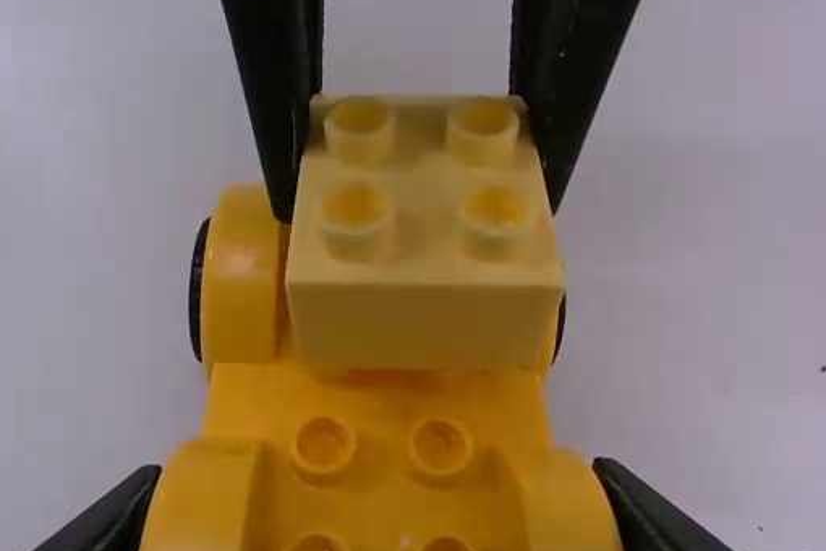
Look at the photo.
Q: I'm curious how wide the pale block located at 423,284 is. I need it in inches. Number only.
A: 1.3
